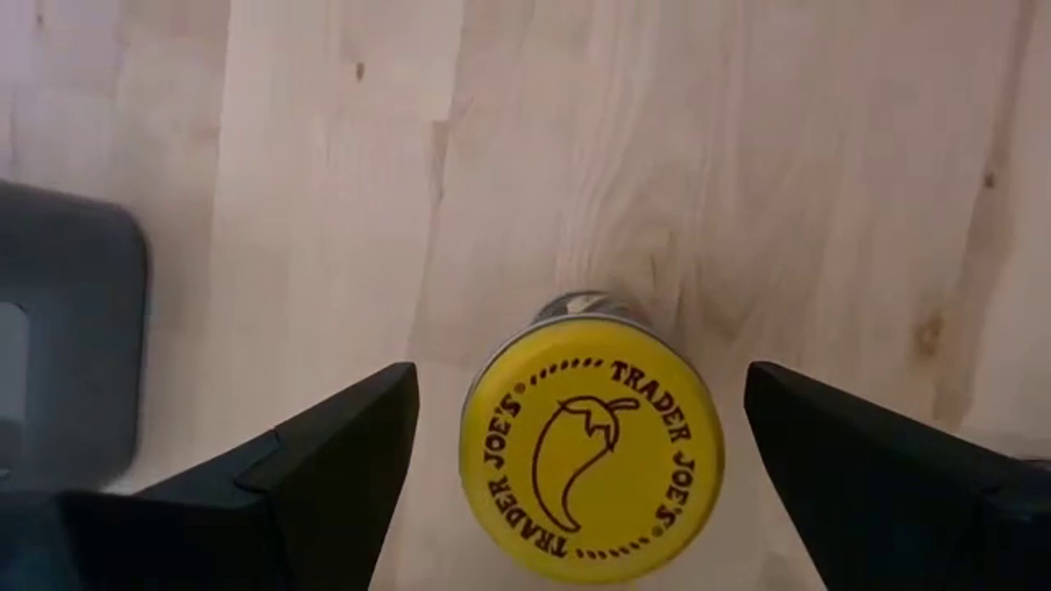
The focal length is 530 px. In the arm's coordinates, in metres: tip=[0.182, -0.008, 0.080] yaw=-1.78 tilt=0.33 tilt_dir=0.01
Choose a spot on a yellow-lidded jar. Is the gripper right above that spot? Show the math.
Yellow-lidded jar: at (592, 468)
Going straight down, the gripper lands at: (579, 393)
Error right in the image ≈ 0.002 m
Error up in the image ≈ -0.009 m
Image right, in the arm's axes = (cos(yaw), sin(yaw)) = (cos(-1.78), sin(-1.78)) = (-0.208, -0.978)
Image up, in the arm's axes = (-sin(yaw), cos(yaw)) = (0.978, -0.208)
Move = error right × image right + error up × image up = 0.002 × (-0.208, -0.978) + (-0.009) × (0.978, -0.208) = (-0.009, 0.000) m
Goal = tip + move = (0.182, -0.008) + (-0.009, 0.000) = (0.173, -0.008) m
Length of the move = √((-0.009)² + 0.000²) = 0.009 m
Lined up (within 0.02 m)? 0.009 < 0.02, so yes
